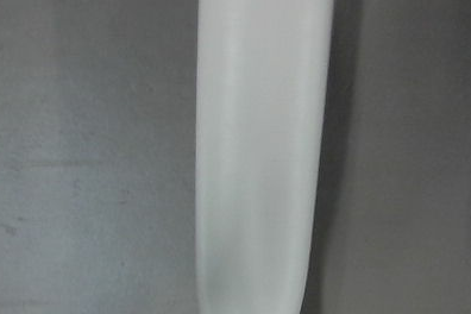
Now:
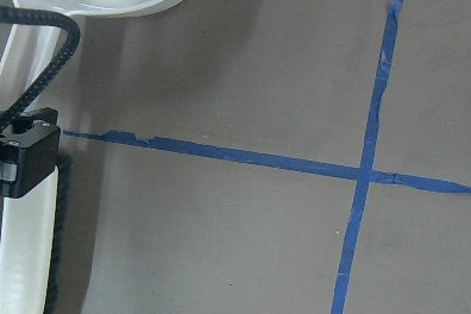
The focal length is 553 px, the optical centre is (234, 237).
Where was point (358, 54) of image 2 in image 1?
out of view
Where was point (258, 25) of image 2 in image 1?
out of view
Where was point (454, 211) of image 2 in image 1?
out of view
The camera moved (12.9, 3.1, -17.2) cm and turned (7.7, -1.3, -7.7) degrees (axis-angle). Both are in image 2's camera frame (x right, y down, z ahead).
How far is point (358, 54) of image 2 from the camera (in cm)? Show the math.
In image 1: out of view, so can't triangulate
Depth: about 43.5 cm
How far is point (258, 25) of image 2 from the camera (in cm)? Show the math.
In image 1: out of view, so can't triangulate
Depth: about 43.6 cm
